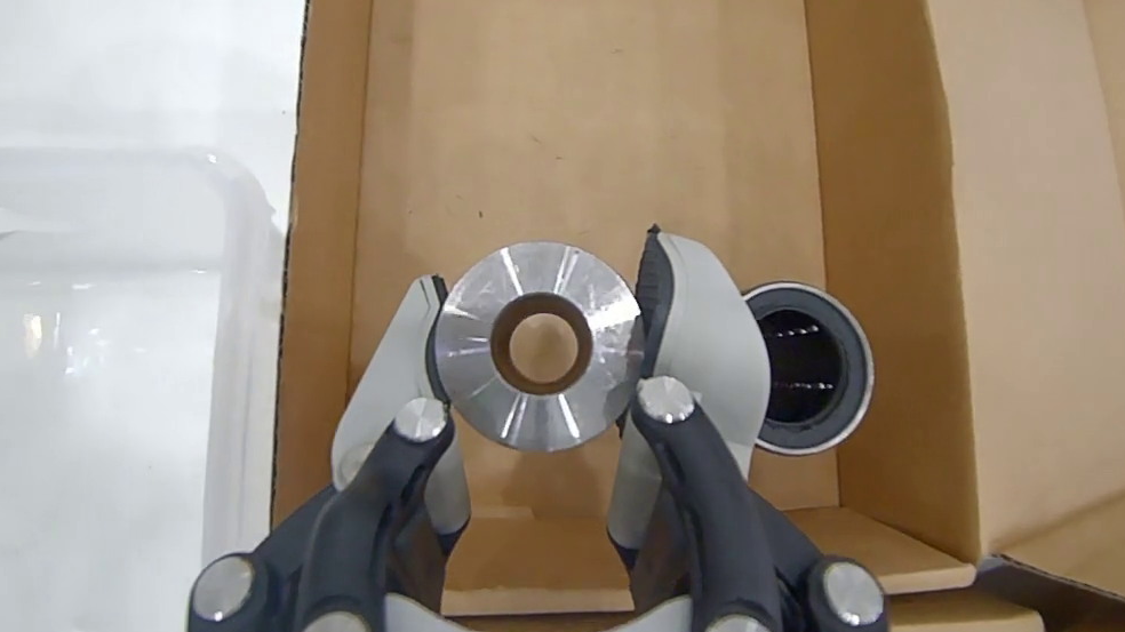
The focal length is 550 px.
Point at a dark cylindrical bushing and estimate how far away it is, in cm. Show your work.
Location: (805, 382)
Opposite edges: (803, 285), (819, 451)
Span in the image = √((819 − 803)² + (451 − 285)²) = 167 px
Real span ≈ 4.9 cm
Depth = focal length × real span / span in the image = 550 × 4.9 / 167 = 16.1 cm
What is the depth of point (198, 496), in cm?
20.6
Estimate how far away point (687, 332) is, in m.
0.102
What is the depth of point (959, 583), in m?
0.158
